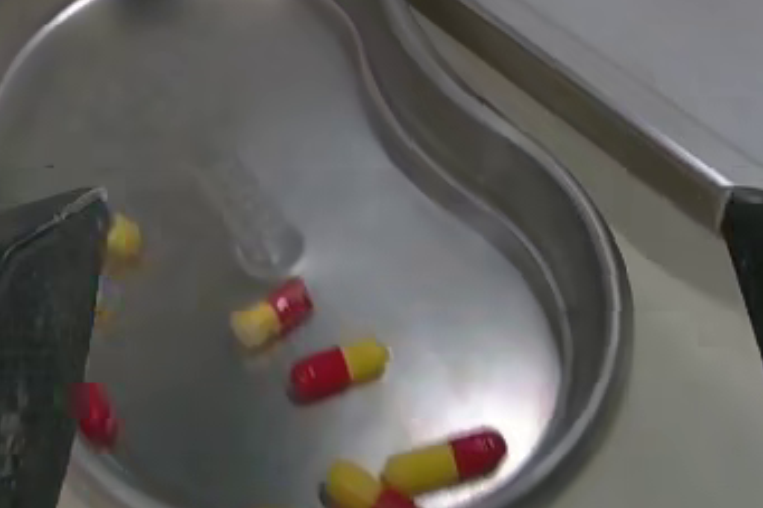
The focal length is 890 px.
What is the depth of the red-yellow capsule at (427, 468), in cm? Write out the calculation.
Actual size ≈ 2.1 cm
Endpoints: (385, 482), (505, 445)
Size in pixels = √((505 − 385)² + (482 − 445)²) = 126 px
Depth = focal length × actual size ÷ size in pixels = 890 × 2.1 ÷ 126 = 14.8 cm
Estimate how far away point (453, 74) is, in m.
0.192
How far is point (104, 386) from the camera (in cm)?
16.0
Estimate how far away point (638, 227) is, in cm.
18.5
